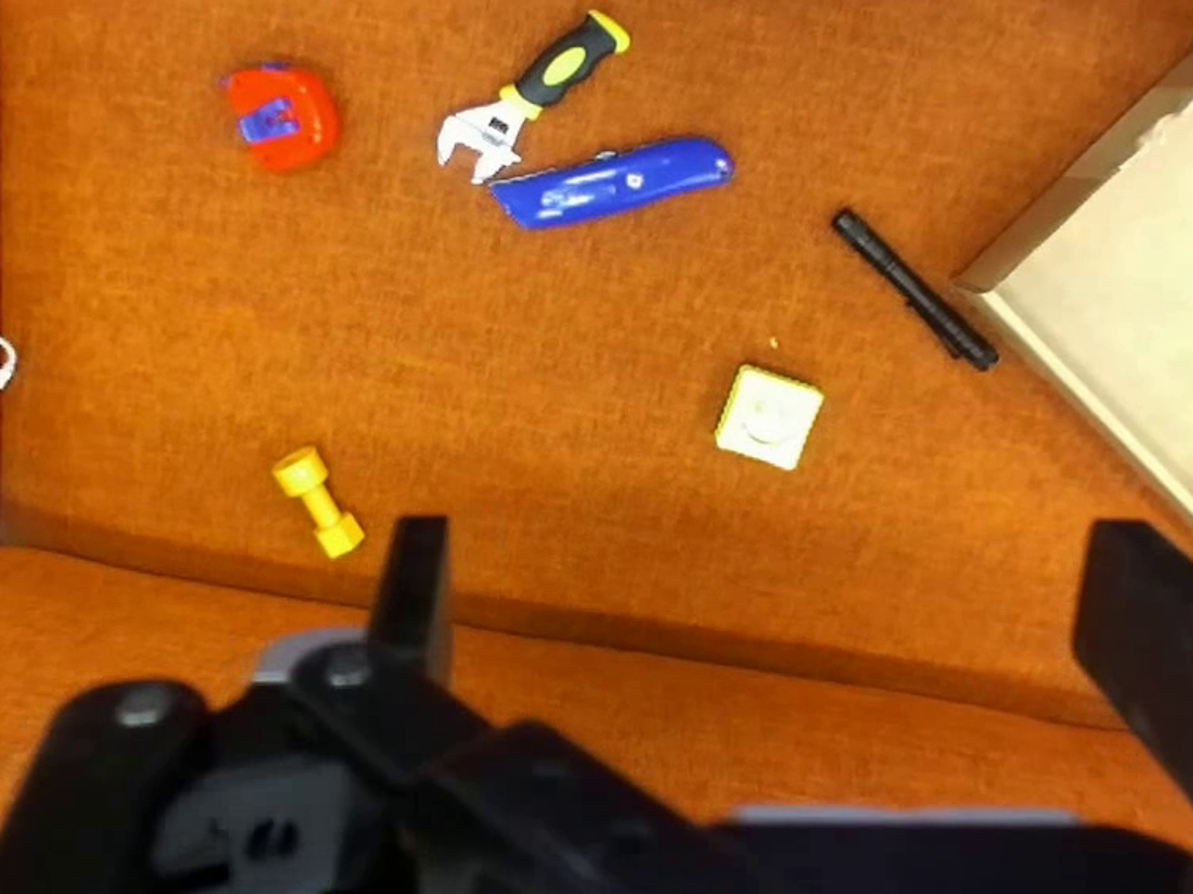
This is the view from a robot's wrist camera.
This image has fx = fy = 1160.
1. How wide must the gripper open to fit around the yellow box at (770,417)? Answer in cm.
Somewhere near 5.4cm.
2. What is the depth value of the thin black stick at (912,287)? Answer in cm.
Estimated at 68.2cm.
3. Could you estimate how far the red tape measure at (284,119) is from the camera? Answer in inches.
The depth is 26.3in.
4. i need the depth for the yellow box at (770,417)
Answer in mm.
Estimated at 713mm.
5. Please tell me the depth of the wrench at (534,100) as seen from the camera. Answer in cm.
The depth is 67.7cm.
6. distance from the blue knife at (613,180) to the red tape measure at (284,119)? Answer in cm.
It comes to 19.3cm.
